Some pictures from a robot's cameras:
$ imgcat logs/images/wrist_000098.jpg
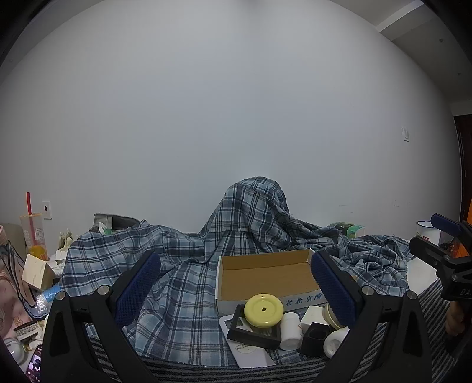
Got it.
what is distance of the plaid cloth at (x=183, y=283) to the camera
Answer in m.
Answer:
0.34
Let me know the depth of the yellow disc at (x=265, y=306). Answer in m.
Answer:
0.23
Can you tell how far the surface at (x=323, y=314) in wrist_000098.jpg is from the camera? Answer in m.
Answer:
0.21
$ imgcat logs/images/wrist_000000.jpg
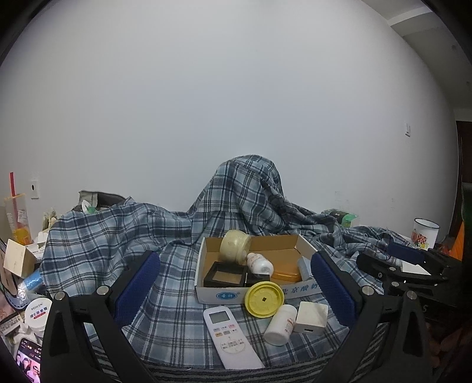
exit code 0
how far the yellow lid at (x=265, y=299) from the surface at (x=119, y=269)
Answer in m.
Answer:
0.25
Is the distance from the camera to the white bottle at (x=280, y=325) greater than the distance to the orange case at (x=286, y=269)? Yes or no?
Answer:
No.
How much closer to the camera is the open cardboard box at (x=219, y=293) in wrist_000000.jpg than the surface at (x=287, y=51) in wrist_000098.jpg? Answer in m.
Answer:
0.35
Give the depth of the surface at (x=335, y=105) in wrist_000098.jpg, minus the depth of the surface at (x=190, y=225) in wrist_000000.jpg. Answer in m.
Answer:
0.20
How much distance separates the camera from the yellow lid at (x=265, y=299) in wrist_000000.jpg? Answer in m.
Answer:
0.24
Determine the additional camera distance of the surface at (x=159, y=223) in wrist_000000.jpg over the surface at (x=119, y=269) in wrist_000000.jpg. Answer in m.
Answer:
0.17
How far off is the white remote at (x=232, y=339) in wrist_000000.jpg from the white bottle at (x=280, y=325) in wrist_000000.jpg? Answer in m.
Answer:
0.06
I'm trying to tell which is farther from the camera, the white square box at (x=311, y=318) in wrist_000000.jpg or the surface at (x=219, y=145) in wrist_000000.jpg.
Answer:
surface at (x=219, y=145) in wrist_000000.jpg
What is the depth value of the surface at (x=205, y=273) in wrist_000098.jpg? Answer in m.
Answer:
0.40
